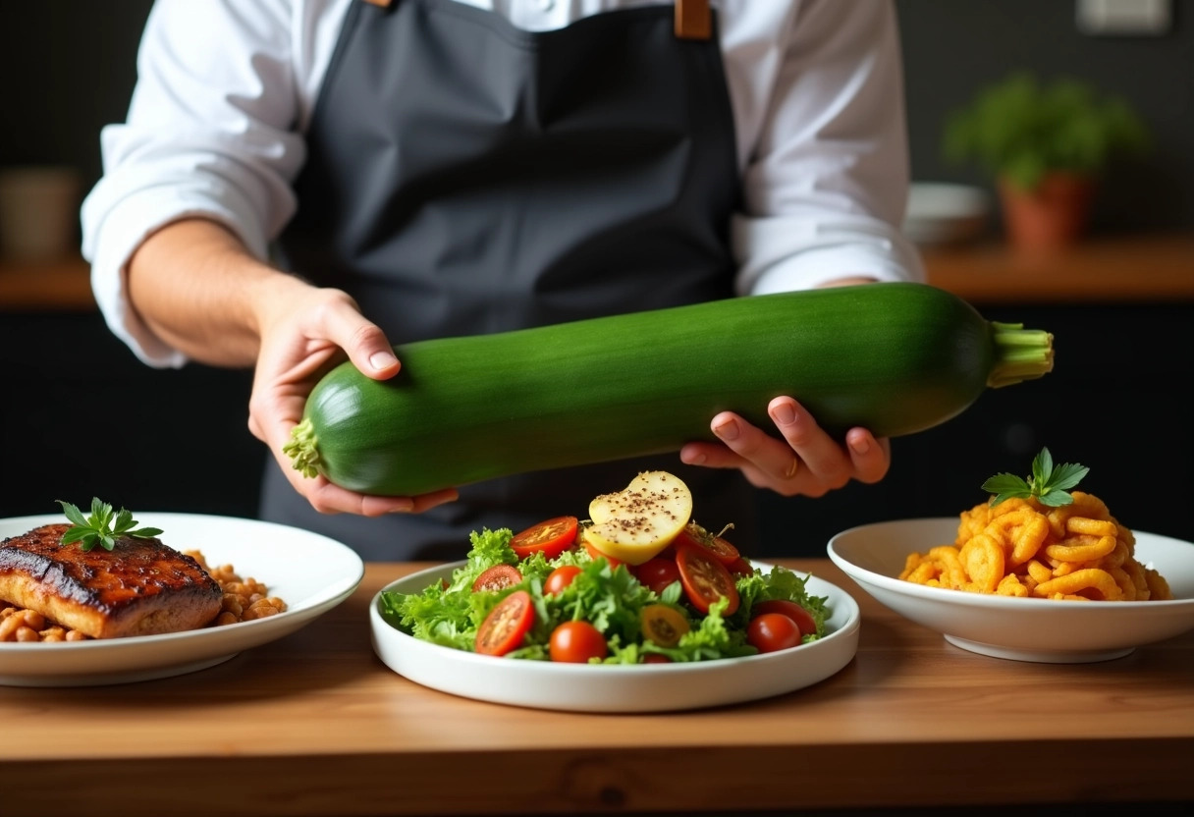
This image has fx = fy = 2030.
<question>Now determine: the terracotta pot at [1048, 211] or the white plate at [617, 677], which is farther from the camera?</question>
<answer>terracotta pot</answer>
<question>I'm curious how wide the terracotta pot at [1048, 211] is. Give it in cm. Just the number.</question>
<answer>12.3</answer>
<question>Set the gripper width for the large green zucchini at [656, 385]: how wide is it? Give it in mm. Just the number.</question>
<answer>85</answer>
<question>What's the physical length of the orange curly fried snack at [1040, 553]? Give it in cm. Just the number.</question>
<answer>14.4</answer>
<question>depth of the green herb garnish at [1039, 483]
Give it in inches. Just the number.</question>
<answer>46.2</answer>
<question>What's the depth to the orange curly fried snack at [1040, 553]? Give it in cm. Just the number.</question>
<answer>114.9</answer>
